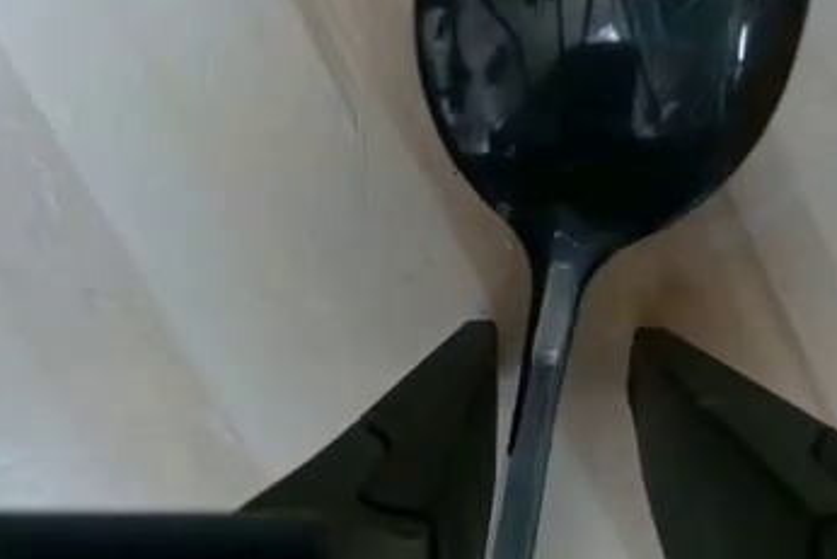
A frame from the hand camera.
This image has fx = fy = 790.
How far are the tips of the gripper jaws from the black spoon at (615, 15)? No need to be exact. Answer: 5 cm
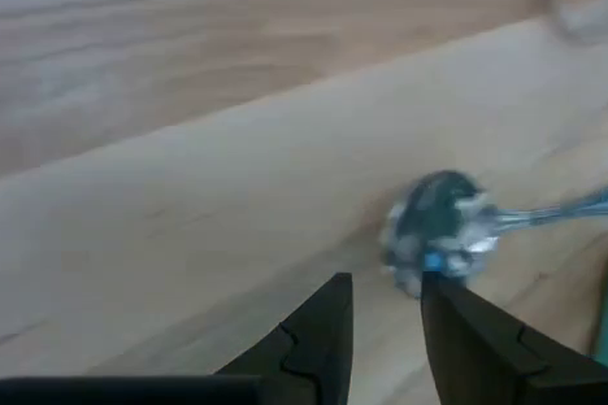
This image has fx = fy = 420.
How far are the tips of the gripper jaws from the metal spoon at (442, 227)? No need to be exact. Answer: 2 cm
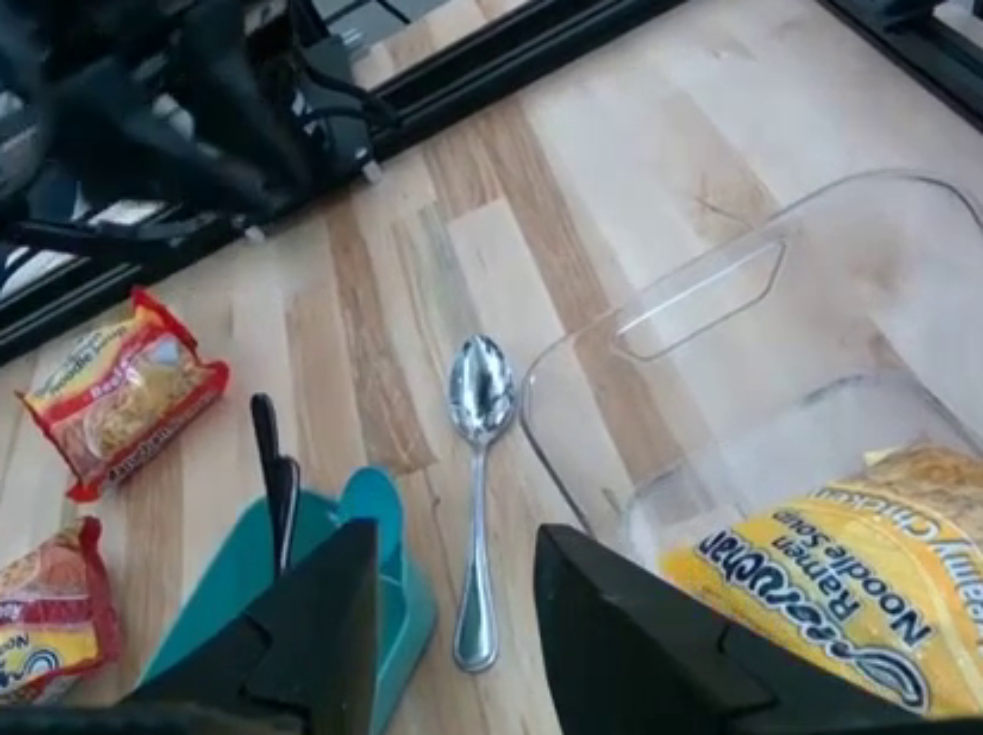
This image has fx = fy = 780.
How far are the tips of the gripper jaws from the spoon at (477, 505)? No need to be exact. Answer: 29 cm
